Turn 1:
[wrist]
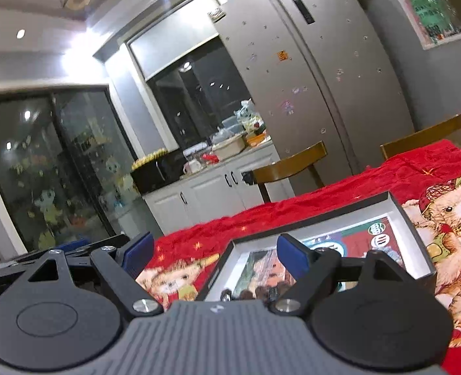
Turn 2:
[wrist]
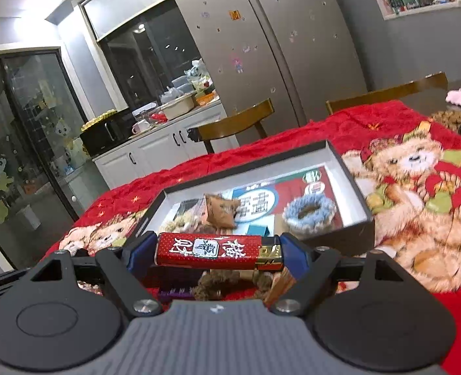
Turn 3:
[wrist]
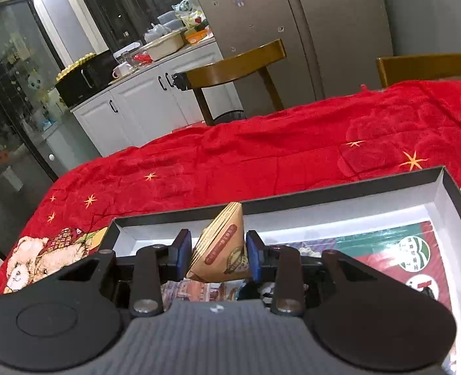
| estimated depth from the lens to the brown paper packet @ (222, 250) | 0.4 feet |
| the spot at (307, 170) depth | 0.8 feet |
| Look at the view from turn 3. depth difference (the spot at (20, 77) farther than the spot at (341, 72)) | 0.6 feet |
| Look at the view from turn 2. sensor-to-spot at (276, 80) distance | 4.3 feet |
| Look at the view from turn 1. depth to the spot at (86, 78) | 6.6 feet |
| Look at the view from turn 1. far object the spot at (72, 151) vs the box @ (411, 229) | the spot at (72, 151) |
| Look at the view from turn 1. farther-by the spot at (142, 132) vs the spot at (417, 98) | 4.6 feet |
